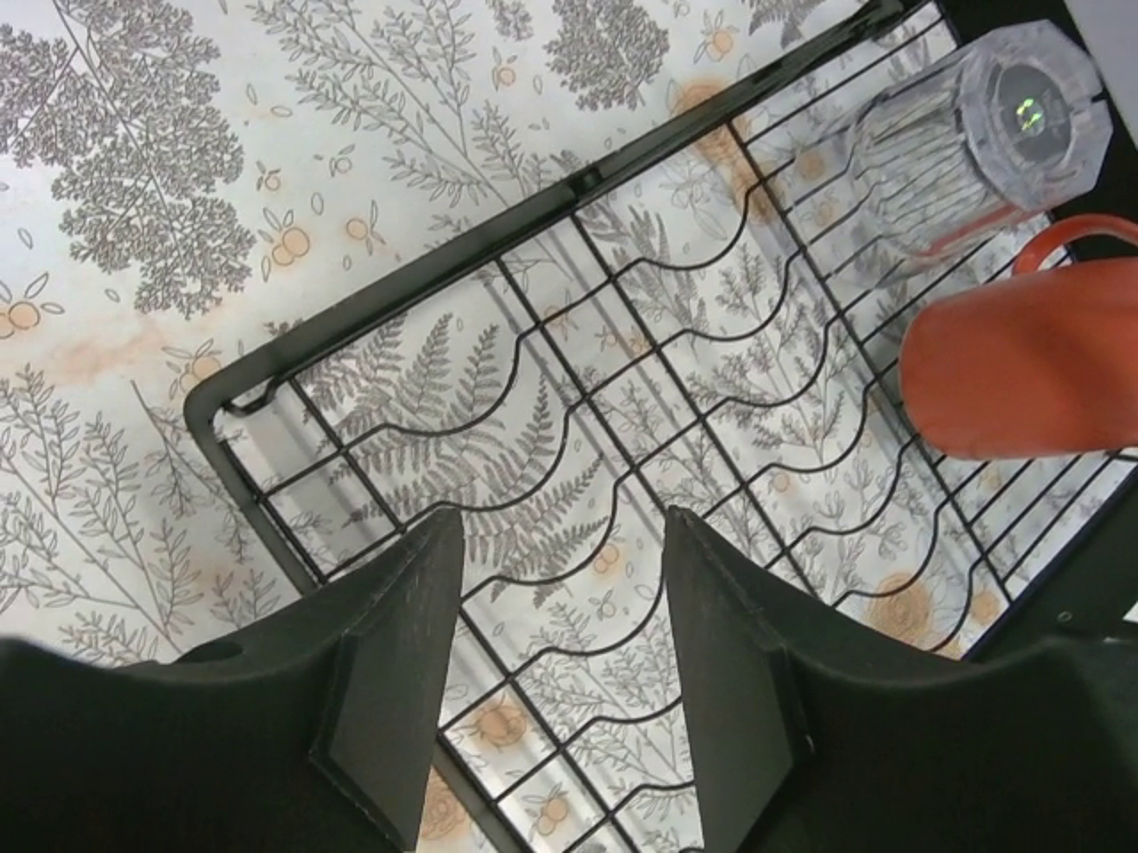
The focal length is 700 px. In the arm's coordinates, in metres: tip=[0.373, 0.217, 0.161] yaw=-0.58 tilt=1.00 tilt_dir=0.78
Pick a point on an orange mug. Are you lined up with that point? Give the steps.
Orange mug: pixel (1030, 354)
Going straight down, the gripper lands at: (457, 514)
Offset right in the picture ≈ 0.207 m
Offset up in the picture ≈ 0.063 m
Picture right, in the arm's axes = (cos(yaw), sin(yaw)) = (cos(-0.58), sin(-0.58)) = (0.836, -0.548)
Picture up, in the arm's axes = (-sin(yaw), cos(yaw)) = (0.548, 0.836)
Move = offset right × picture right + offset up × picture up = 0.207 × (0.836, -0.548) + 0.063 × (0.548, 0.836) = (0.208, -0.061) m
Target = tip + move = (0.373, 0.217) + (0.208, -0.061) = (0.581, 0.156) m
Length of the move = √(0.208² + (-0.061)²) = 0.217 m
Lined up (within 0.02 m)? 0.217 ≥ 0.02, so no
